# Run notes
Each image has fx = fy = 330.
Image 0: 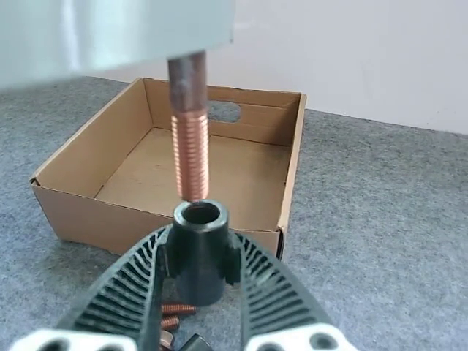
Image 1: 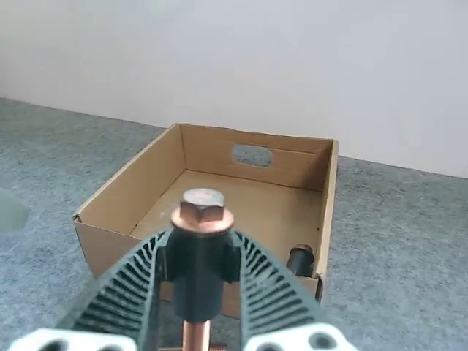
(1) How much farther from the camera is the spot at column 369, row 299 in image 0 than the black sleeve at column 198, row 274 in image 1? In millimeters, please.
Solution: 125 mm.
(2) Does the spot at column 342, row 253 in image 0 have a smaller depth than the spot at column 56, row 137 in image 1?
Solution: Yes.
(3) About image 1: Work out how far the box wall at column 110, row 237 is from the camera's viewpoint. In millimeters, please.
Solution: 236 mm.
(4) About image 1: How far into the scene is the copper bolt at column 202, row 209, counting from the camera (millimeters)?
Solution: 103 mm.
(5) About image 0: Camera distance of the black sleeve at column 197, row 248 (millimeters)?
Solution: 103 mm.
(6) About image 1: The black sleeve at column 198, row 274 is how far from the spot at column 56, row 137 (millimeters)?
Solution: 521 mm.
